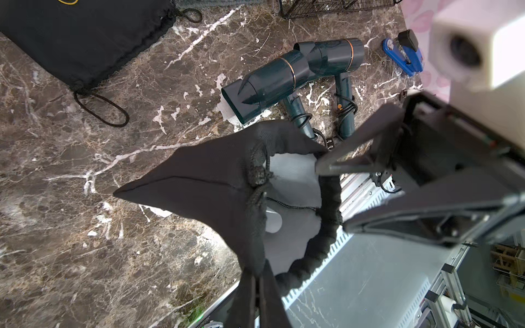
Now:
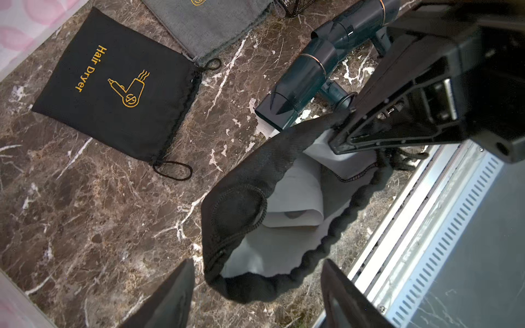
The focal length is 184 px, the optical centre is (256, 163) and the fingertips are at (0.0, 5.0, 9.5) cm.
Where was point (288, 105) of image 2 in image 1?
[255, 99]
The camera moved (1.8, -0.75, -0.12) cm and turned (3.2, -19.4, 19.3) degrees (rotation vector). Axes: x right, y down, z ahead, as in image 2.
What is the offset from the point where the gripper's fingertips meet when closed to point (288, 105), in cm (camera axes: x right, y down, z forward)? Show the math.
In image 1: (255, 99)
Lens distortion: small, but non-square pixels can throw off triangulation
Depth ≈ 30.5 cm
Right of the camera ≈ 5.3 cm
Down from the camera ≈ -8.9 cm
Offset = (right, down, depth) − fingertips = (5.3, -8.9, 30.5) − (0.0, 5.0, 9.5) = (5.3, -13.9, 21.0) cm
Between the fingers? no
